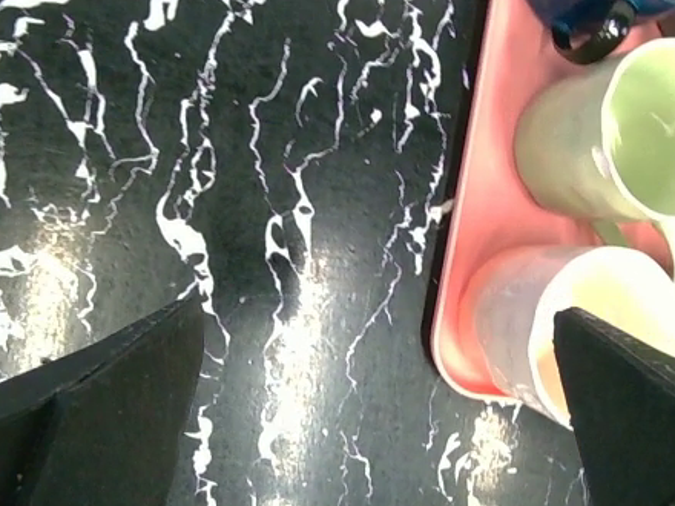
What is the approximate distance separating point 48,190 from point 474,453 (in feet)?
0.884

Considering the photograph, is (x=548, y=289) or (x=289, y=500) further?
(x=289, y=500)

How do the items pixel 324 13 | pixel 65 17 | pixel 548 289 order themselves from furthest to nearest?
pixel 324 13 → pixel 65 17 → pixel 548 289

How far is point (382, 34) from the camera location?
0.327 meters

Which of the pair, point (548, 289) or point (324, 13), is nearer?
point (548, 289)

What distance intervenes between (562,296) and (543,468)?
152 mm

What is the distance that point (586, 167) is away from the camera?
276mm

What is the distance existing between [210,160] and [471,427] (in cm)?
21.1

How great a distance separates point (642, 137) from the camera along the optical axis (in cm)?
30.8

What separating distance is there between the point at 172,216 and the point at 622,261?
21.9 centimetres

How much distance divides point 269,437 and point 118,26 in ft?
0.726

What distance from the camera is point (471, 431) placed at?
349mm

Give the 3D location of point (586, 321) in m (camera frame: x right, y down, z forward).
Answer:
(0.054, 0.015, 0.126)

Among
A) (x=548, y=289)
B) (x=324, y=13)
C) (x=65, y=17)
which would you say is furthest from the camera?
(x=324, y=13)

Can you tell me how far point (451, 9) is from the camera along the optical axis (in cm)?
33.6

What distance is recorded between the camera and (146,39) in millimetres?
300

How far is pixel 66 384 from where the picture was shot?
93 mm

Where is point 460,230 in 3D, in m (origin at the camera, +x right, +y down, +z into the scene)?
(0.071, -0.013, 0.337)

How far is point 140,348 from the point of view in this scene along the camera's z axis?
11.2cm

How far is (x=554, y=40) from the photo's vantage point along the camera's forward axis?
1.038 feet

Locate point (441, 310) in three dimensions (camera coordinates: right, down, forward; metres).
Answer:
(0.057, 0.032, 0.328)

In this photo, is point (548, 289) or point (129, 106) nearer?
point (548, 289)

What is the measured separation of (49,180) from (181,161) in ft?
0.199
